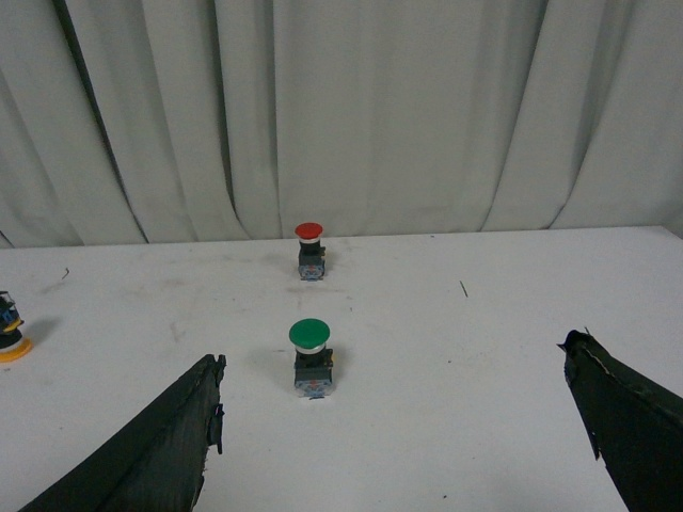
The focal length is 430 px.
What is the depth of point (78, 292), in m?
0.594
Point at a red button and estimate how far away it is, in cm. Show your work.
Location: (310, 229)
Endpoints: (295, 231), (321, 231)
Apparent span = 321 - 295 = 26 px
Physical span ≈ 3.6 cm
Distance = focal length * physical span / apparent span = 430 * 3.6 / 26 = 59.5 cm
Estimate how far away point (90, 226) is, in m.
0.684
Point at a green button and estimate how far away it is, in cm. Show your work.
Location: (310, 333)
Endpoints: (292, 342), (326, 325)
Apparent span = sqrt((326 - 292)^2 + (342 - 325)^2) = 38 px
Physical span ≈ 3.5 cm
Distance = focal length * physical span / apparent span = 430 * 3.5 / 38 = 39.6 cm
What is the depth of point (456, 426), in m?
0.391
